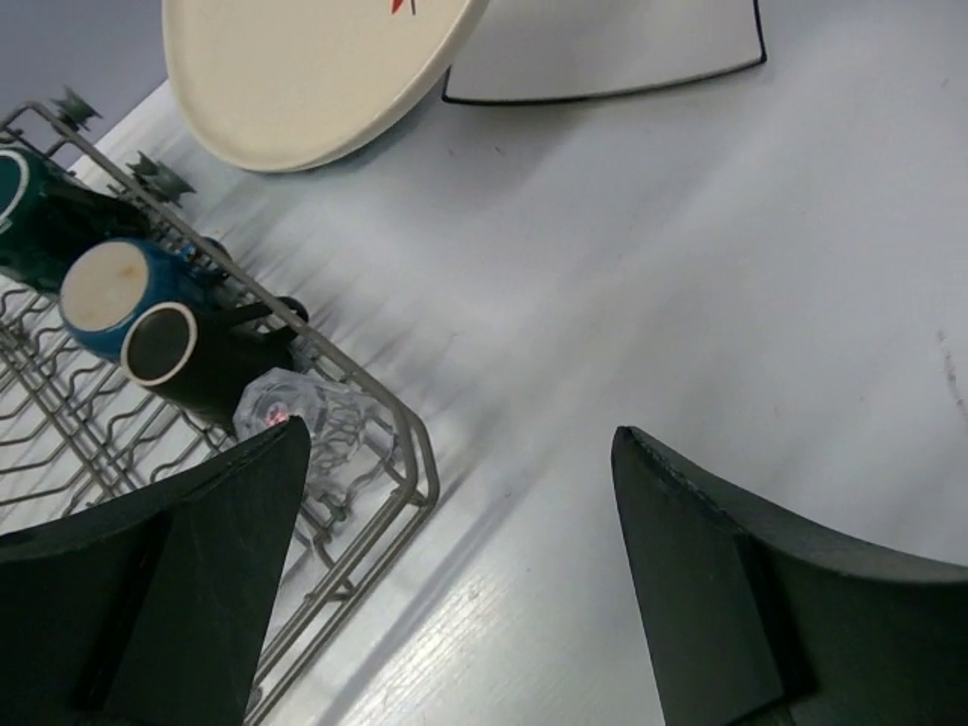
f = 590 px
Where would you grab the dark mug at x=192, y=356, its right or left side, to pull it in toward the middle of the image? right
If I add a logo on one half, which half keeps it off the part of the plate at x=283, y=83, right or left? right
